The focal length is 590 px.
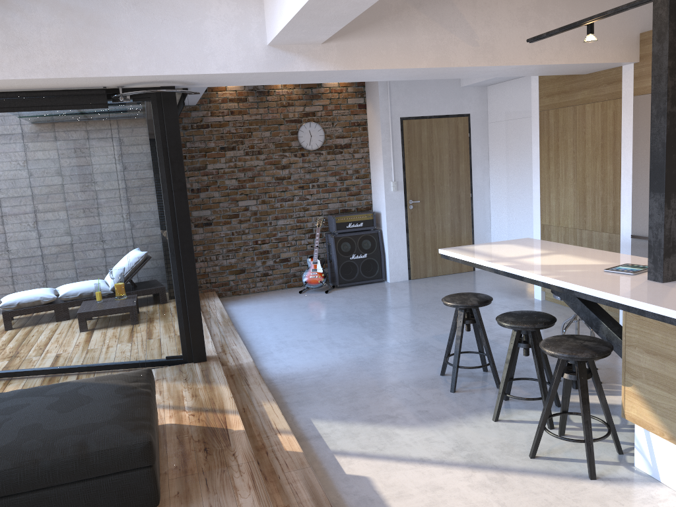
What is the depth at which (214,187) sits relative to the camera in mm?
7352

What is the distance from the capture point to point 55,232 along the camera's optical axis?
14.3 feet

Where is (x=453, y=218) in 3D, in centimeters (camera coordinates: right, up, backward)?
(155, 60, -790)

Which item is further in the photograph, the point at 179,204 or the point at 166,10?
the point at 179,204

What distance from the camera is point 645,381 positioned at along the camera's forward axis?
9.03 ft

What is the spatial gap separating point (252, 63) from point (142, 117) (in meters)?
0.97

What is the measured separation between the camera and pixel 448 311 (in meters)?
6.17

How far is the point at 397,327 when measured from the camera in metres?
5.74

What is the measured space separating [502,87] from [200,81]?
185 inches

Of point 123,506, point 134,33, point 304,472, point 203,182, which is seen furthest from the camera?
point 203,182

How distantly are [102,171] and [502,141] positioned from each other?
16.9 feet

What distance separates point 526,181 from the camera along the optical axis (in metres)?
7.22

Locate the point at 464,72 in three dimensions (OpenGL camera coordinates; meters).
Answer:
(0.98, 1.48, -4.56)

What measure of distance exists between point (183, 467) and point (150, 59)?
2418mm

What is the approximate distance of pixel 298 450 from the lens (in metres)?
3.21

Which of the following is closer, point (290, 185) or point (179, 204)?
point (179, 204)

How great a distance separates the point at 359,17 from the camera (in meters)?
3.98

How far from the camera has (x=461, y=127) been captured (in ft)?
25.4

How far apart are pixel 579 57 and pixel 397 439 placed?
323 cm

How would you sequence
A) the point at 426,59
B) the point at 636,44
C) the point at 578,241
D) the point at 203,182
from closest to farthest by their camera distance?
the point at 426,59, the point at 636,44, the point at 578,241, the point at 203,182

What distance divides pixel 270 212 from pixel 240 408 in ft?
13.5

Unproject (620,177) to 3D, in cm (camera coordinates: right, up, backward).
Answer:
(244, 74, -505)

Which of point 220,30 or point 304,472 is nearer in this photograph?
point 304,472
